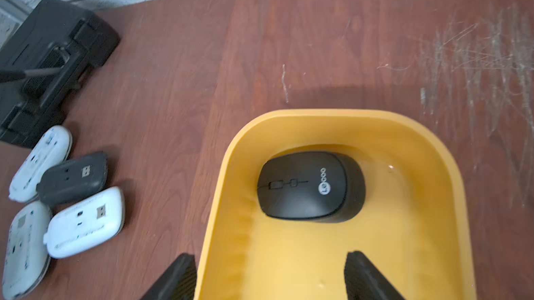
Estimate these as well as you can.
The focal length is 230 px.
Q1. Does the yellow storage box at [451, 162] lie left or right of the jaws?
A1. right

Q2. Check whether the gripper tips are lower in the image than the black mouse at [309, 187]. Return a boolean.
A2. True

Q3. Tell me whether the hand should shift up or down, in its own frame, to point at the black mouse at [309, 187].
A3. down

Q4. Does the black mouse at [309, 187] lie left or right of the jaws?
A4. right

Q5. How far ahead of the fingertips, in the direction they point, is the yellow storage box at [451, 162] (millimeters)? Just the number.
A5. 57

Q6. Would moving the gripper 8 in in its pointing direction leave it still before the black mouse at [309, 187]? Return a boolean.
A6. False

